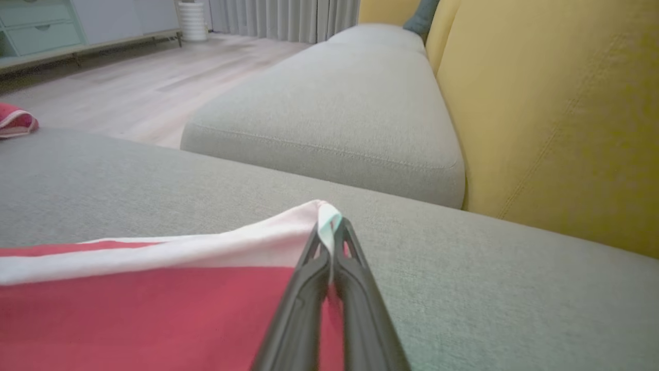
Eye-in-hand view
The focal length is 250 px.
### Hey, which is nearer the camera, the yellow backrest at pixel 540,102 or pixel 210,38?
the yellow backrest at pixel 540,102

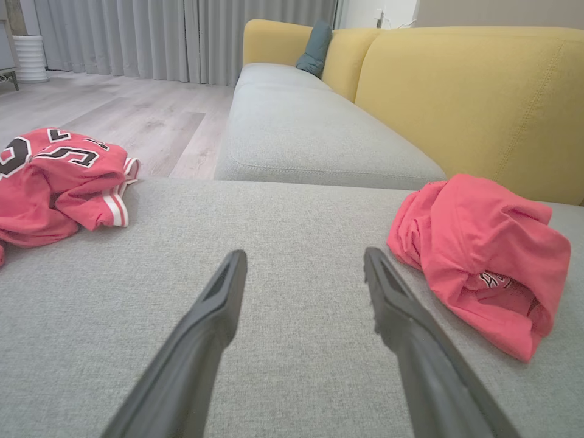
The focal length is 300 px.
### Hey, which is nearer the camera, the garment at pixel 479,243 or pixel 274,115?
the garment at pixel 479,243

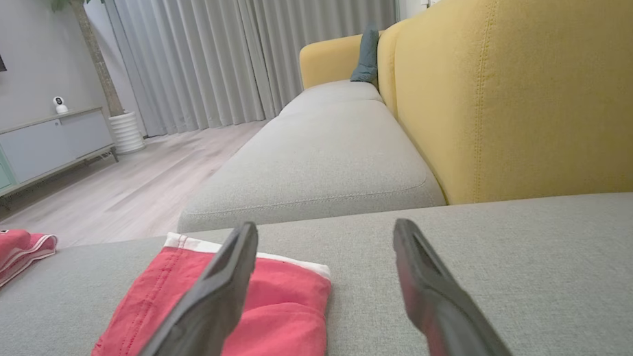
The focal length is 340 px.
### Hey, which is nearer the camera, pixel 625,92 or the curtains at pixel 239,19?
pixel 625,92

